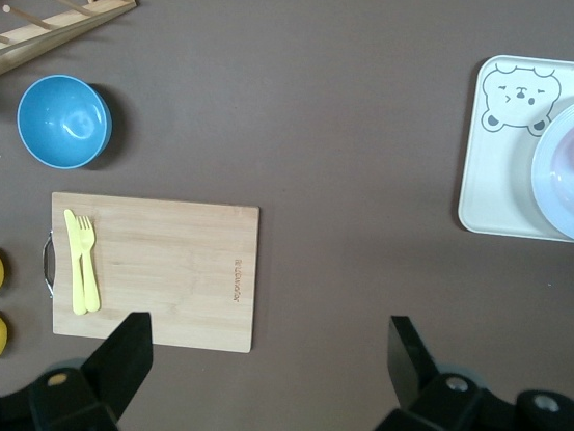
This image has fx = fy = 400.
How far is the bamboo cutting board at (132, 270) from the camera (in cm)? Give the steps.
Actual size ≈ 32.7 cm
Edges: (55, 265), (255, 280)
Size in the image = √((255 - 55)² + (280 - 265)²) = 201 px
Depth = focal length · actual size / size in the image = 400 · 32.7 / 201 = 65.1 cm
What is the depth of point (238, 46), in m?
0.606
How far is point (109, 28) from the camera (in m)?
0.611
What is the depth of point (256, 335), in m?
0.656
